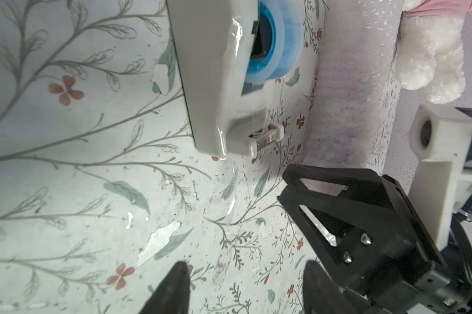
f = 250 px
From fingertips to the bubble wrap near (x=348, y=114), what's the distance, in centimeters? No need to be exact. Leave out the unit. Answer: 20
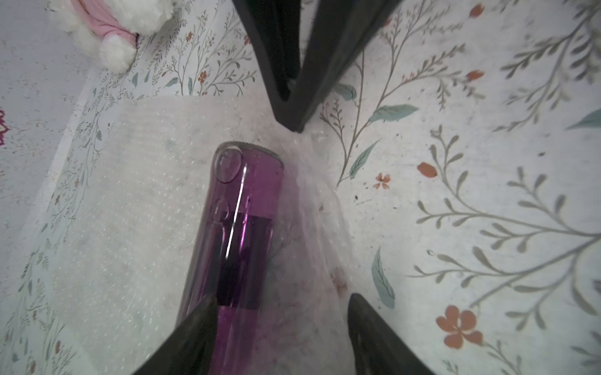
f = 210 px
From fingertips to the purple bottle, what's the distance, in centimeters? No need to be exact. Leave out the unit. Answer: 5
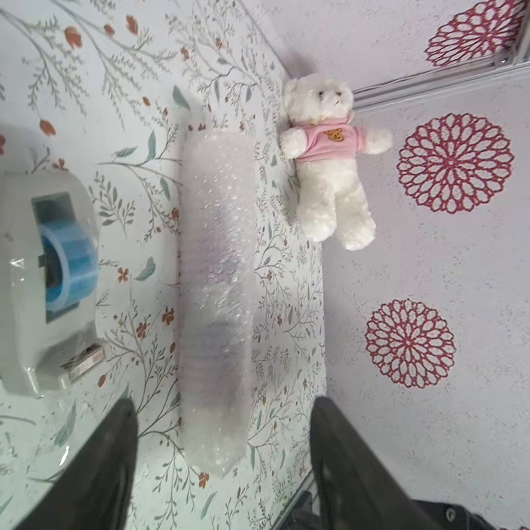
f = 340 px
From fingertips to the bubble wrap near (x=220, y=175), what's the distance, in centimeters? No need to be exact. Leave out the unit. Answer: 24
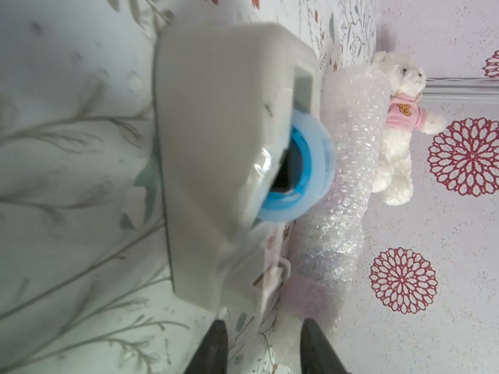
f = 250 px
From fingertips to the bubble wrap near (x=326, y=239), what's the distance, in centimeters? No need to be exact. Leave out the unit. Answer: 15
